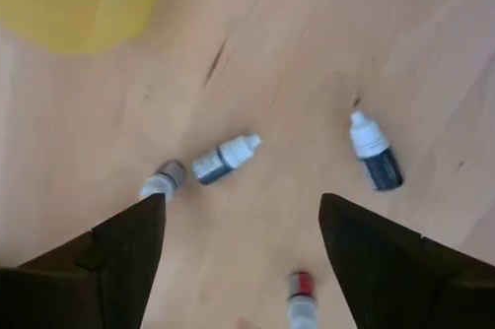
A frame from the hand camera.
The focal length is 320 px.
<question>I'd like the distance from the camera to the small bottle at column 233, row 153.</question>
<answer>19.9 centimetres</answer>
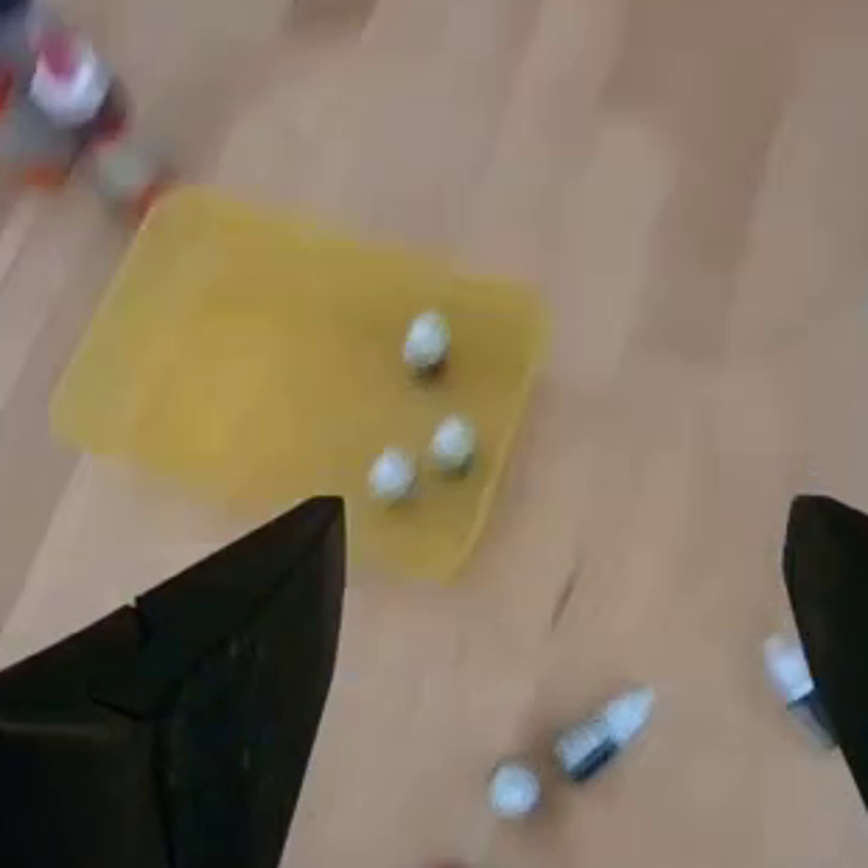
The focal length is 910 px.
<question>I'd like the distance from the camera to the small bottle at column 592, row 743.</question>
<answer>37.3 centimetres</answer>
